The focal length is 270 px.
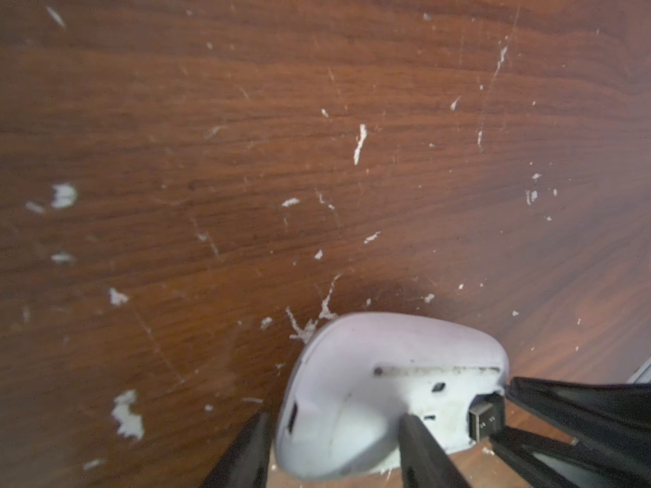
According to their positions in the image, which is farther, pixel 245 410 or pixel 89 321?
pixel 245 410

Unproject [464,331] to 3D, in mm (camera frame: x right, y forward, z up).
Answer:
(60, 116, -36)

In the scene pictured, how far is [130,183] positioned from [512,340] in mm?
220

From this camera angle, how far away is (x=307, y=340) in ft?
0.345

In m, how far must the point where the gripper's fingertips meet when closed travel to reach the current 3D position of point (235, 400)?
0.033

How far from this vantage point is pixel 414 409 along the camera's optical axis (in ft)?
0.318

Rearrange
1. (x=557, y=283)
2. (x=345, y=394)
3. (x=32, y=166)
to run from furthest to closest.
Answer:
(x=557, y=283) > (x=345, y=394) > (x=32, y=166)

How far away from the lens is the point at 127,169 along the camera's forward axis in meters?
0.075

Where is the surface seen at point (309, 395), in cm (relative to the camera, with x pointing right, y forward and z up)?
(-0.5, 8.6, -4.5)

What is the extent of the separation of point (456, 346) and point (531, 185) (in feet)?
0.400

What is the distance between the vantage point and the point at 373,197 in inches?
4.51

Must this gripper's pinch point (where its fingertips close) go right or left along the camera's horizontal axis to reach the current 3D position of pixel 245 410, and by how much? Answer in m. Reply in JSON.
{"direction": "left", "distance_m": 0.030}

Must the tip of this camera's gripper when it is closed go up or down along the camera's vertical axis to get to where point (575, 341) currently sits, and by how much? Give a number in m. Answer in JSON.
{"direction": "down", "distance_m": 0.025}

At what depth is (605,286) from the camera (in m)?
0.250

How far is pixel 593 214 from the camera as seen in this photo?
0.714 feet

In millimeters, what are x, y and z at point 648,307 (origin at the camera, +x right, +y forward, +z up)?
(398, 325, -72)

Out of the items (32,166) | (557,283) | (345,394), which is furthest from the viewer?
(557,283)

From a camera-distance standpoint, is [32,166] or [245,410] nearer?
[32,166]

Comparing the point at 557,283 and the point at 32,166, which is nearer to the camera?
the point at 32,166

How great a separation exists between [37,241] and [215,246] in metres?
0.040

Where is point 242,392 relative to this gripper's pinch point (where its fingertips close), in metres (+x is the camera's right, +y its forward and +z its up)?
(-0.031, 0.001, 0.007)

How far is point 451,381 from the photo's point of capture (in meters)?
0.104

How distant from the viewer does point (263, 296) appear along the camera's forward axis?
9.5cm

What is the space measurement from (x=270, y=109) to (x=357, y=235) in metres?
0.054

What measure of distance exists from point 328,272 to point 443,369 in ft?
0.183

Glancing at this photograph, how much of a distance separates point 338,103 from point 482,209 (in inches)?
3.86

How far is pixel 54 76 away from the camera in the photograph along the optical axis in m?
0.067
